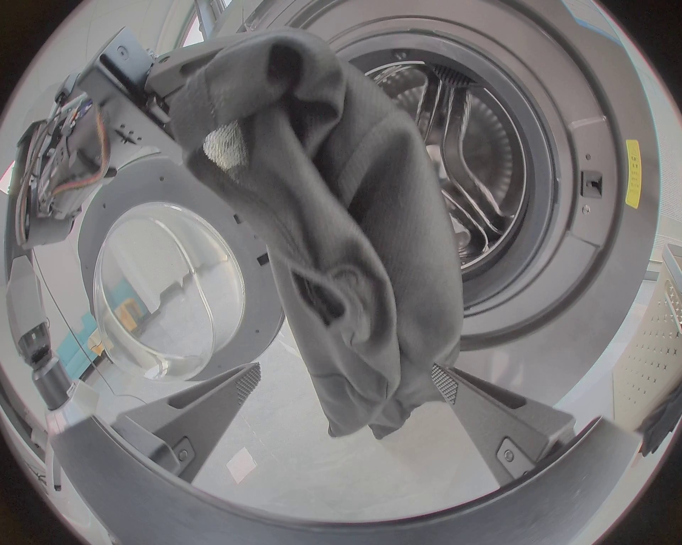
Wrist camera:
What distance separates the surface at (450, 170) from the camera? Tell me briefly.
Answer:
The depth is 33.3 centimeters.
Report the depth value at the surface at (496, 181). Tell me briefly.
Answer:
I'd estimate 30.6 centimeters.
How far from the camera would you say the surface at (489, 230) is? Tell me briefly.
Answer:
Depth: 36.8 centimeters.
